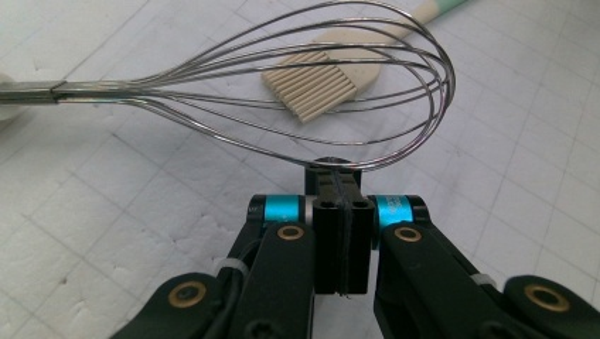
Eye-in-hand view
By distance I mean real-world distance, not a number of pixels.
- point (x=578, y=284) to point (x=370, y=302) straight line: 3.3 inches
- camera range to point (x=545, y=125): 5.6 inches
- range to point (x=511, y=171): 5.2 inches
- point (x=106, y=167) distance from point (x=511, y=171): 6.5 inches
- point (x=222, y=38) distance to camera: 5.4 inches
